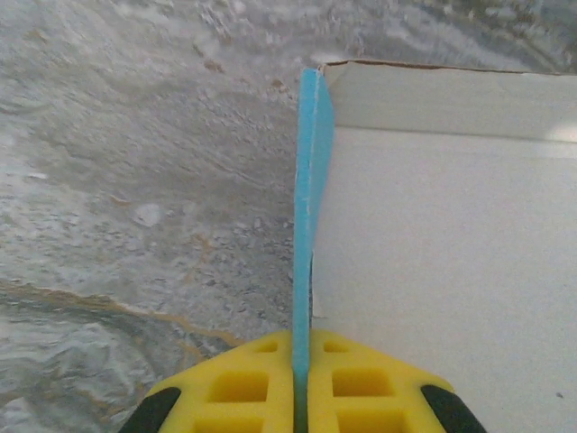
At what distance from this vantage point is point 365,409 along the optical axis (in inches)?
2.27

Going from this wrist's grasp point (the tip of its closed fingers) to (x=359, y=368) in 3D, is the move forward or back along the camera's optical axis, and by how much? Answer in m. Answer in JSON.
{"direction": "back", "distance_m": 0.023}

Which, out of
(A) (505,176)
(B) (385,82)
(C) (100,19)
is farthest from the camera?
(C) (100,19)

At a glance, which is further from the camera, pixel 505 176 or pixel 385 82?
pixel 505 176

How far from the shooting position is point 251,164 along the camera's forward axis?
152 millimetres

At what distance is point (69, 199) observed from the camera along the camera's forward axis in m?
0.15

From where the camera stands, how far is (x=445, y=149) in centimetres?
13.1

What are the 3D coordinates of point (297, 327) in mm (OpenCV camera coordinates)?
(1, 22, 70)

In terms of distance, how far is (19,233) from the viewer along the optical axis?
140 mm

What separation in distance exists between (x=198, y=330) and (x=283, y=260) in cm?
3.9

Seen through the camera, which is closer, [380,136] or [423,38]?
[380,136]

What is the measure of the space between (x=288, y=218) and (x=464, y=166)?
0.228 ft

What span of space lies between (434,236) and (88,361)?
0.421ft

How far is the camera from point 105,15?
19.0cm

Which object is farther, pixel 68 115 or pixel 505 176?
pixel 68 115

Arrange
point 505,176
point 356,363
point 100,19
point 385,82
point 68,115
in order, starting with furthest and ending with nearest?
point 100,19
point 68,115
point 505,176
point 385,82
point 356,363

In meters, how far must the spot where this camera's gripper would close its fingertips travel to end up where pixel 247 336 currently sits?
0.04

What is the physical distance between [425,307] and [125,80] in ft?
0.55

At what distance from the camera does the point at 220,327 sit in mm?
125

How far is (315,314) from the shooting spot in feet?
0.39

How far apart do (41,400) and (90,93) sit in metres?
0.13

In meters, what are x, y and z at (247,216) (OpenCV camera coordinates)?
(-0.018, 0.000, 0.143)

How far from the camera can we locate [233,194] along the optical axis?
14.7cm

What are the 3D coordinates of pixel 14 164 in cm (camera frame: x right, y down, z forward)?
(-12.2, -2.3, 15.3)

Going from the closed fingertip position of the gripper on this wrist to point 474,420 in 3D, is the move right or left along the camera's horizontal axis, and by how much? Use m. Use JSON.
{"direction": "right", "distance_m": 0.027}

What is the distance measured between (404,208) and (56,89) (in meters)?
0.17

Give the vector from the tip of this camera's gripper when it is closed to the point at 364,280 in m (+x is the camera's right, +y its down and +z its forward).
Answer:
(0.023, -0.013, 0.028)
